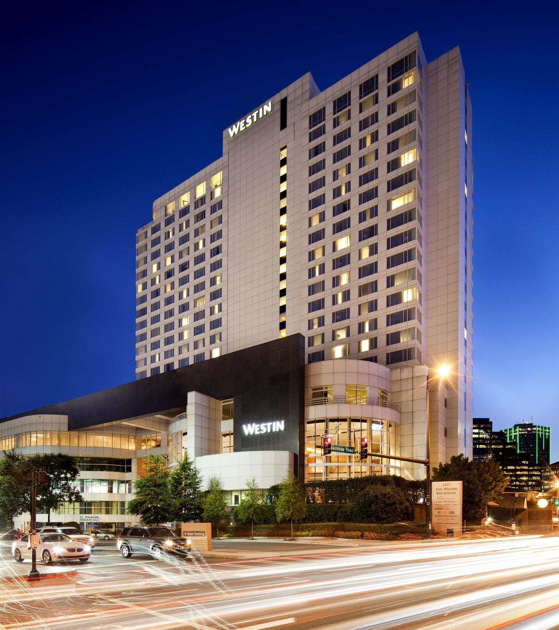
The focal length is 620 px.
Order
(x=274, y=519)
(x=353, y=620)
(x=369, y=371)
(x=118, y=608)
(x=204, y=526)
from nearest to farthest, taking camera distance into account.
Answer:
(x=353, y=620), (x=118, y=608), (x=204, y=526), (x=274, y=519), (x=369, y=371)

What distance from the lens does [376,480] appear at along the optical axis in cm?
5809

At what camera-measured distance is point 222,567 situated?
29281 millimetres

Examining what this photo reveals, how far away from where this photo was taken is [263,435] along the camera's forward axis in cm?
7081

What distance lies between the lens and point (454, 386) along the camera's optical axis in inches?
3130

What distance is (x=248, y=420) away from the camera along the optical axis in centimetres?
7288

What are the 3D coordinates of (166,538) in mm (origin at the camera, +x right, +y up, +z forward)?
(-6139, -12078, 33812)

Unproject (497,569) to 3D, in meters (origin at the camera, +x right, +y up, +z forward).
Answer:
(8.93, -10.43, 25.59)

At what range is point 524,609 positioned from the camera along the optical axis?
15891 mm

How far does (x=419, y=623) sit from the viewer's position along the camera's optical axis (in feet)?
46.9

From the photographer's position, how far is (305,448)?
68.1m

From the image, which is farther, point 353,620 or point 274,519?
point 274,519

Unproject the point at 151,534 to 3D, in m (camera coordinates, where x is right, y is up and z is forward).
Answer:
(-7.11, -12.20, 34.66)

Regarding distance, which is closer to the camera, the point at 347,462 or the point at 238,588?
the point at 238,588

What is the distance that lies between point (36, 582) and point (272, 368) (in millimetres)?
47347

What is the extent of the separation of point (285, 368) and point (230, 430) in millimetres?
13736

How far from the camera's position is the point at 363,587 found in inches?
802

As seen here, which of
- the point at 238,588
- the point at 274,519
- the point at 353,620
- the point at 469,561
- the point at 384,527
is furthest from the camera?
the point at 274,519

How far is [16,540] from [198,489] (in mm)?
27105

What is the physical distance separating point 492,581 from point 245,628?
1125cm

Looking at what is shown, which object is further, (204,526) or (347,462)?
(347,462)

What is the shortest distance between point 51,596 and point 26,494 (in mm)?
56929

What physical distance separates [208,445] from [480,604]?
62.5 metres
